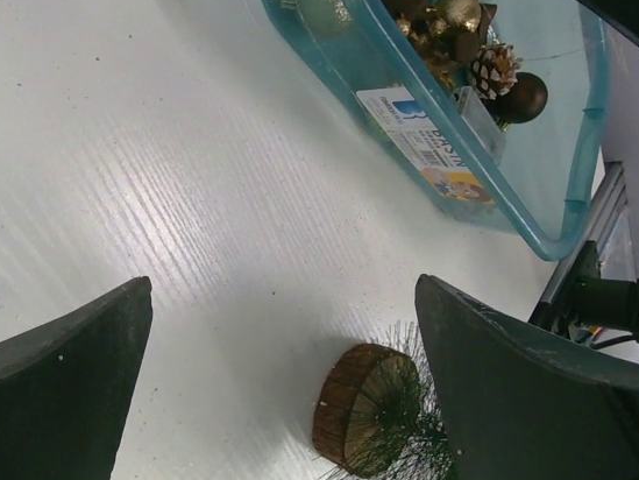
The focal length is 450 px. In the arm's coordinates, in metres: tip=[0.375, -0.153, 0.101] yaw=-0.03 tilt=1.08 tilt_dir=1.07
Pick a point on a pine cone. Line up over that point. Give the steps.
Pine cone: pixel (491, 73)
Where the gripper would land: (164, 266)
Error right in the picture ~ 0.277 m
Error up in the picture ~ 0.149 m
Picture right, in the arm's axes = (cos(yaw), sin(yaw)) = (cos(-0.03), sin(-0.03)) = (1.000, -0.030)
Picture up, in the arm's axes = (-sin(yaw), cos(yaw)) = (0.030, 1.000)
Move = error right * picture right + error up * picture up = 0.277 * (1.000, -0.030) + 0.149 * (0.030, 1.000) = (0.281, 0.141) m
New position = tip + move = (0.375, -0.153) + (0.281, 0.141) = (0.656, -0.012) m
Length of the move = sqrt(0.281**2 + 0.141**2) = 0.314 m
Lined up already (within 0.02 m)? 0.314 >= 0.02, so no
